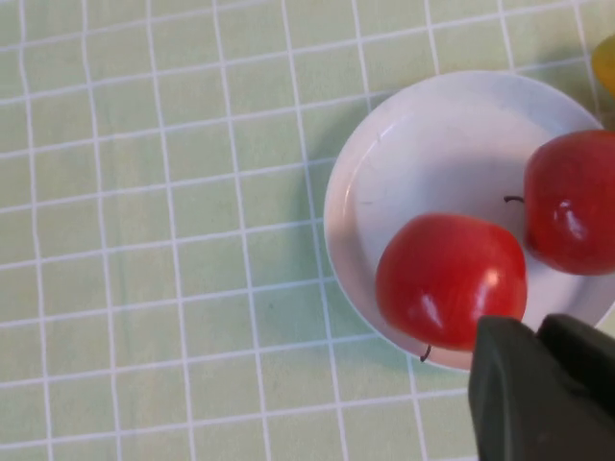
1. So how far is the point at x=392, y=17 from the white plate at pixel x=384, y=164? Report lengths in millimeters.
105 millimeters.
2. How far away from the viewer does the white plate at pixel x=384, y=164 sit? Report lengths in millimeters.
388 millimeters.
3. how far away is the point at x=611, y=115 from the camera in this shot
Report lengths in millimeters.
379 millimeters.
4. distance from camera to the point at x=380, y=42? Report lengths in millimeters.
404 millimeters.
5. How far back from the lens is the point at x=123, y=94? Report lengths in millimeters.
420 millimeters.
